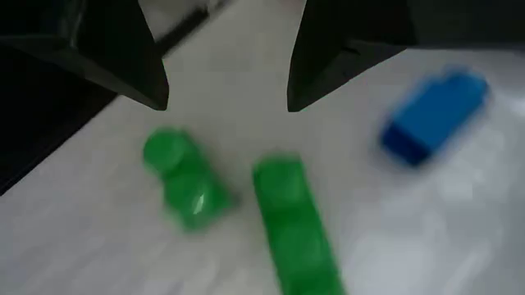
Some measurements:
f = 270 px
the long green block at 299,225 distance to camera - 12.6 cm
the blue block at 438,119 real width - 2.6 cm
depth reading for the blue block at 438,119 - 13.4 cm
